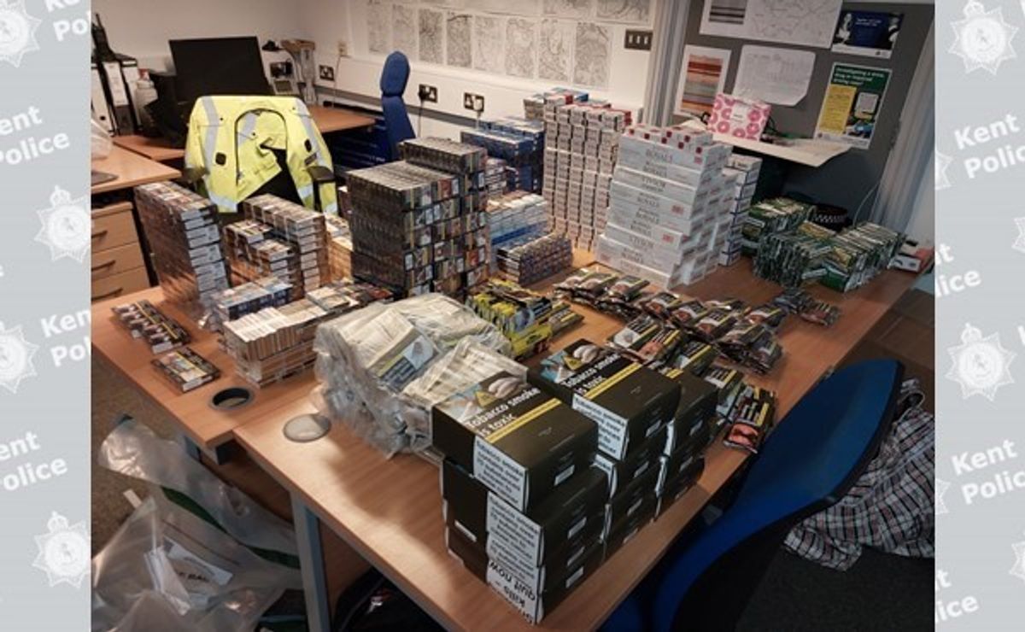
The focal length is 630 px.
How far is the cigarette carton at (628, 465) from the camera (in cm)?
100.8
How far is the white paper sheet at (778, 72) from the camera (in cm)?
238.7
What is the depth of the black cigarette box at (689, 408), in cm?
112.6
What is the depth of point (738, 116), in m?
2.396
